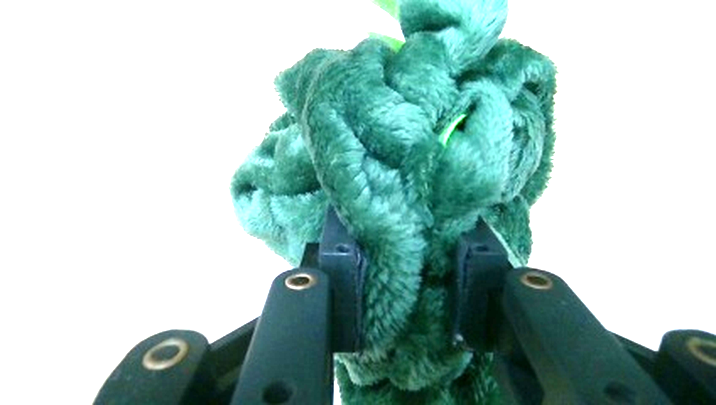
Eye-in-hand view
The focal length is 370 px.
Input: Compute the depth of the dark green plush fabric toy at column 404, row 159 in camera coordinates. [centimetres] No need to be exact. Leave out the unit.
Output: 7
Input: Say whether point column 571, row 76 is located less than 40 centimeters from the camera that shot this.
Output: yes
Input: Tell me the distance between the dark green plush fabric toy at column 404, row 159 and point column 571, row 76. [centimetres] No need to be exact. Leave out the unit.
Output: 18
